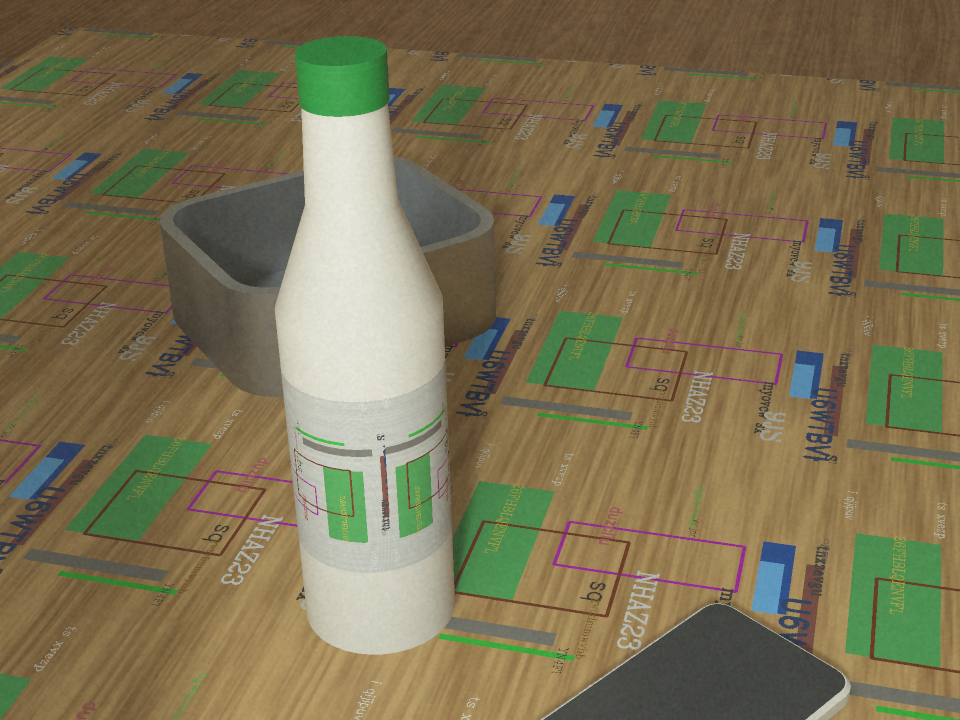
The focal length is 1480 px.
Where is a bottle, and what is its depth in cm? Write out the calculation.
Location: (363, 372)
Opposite edges: (279, 349), (444, 341)
Span in pixels = sqrt((444 - 279)**2 + (349 - 341)**2) = 165 px
Physical span ~ 5.9 cm
Depth = focal length * physical span / span in pixels = 1480 * 5.9 / 165 = 52.9 cm
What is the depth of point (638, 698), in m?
0.535
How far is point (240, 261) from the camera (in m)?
0.834
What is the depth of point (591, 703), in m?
0.533
